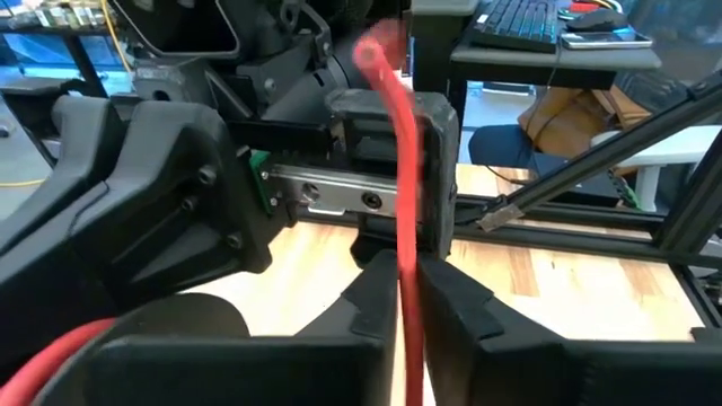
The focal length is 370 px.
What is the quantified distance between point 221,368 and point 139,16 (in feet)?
0.418

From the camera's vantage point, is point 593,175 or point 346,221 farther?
point 346,221

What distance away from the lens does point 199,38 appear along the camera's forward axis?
123 mm

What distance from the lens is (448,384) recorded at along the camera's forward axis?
72 mm

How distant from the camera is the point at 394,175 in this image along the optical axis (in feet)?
0.344

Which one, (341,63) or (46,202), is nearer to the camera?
(46,202)

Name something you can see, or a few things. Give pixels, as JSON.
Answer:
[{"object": "red cord", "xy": [403, 265]}]

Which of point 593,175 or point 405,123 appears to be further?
point 593,175

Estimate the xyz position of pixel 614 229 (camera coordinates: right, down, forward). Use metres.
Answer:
(0.316, 0.029, 0.458)

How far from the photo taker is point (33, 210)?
0.310 feet

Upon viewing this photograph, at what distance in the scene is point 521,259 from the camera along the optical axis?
438 millimetres

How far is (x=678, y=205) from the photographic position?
0.394 metres

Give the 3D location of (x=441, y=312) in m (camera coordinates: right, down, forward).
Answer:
(0.016, 0.022, 0.074)

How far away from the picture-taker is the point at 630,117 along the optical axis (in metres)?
0.903

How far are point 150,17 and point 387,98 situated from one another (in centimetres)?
8.9

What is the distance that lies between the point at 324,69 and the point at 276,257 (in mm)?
337

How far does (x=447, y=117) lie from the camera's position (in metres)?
0.086
